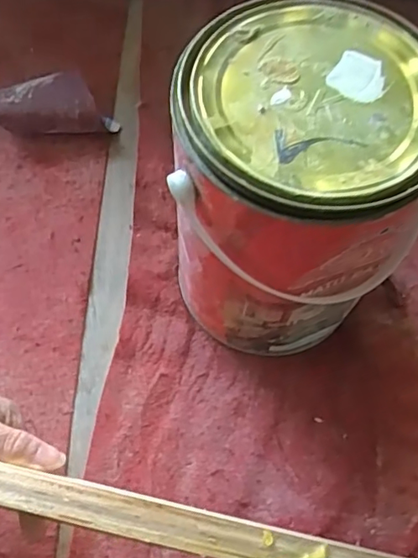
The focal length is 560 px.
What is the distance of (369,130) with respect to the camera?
13.50 inches

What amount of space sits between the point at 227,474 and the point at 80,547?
135mm

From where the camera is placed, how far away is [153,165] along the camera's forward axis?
1.948ft

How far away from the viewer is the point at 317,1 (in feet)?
1.269

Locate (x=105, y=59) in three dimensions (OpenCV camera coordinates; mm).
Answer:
(-128, -271, 710)

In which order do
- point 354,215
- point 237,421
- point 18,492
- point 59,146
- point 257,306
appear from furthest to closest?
point 59,146 > point 237,421 > point 257,306 > point 18,492 > point 354,215

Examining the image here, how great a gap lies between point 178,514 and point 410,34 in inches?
13.63

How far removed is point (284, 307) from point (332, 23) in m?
0.198

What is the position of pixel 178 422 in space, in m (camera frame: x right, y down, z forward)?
(-0.028, 0.129, 0.500)

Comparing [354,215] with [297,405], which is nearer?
[354,215]

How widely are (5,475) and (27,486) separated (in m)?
0.016

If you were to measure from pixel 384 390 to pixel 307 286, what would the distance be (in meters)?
0.184

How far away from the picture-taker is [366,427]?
505mm

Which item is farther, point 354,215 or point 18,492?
point 18,492

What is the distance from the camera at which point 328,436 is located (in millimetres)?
497

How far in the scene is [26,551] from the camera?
447 millimetres

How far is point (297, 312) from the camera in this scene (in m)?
0.438

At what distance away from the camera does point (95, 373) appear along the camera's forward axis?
51.6 cm

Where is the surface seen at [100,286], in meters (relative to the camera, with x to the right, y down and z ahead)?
(-0.107, 0.007, 0.554)

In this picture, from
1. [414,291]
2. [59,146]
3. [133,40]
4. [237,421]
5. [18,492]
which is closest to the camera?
[18,492]

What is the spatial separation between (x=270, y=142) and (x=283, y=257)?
69mm

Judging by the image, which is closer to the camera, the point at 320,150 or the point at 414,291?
the point at 320,150

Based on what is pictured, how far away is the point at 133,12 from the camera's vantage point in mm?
735
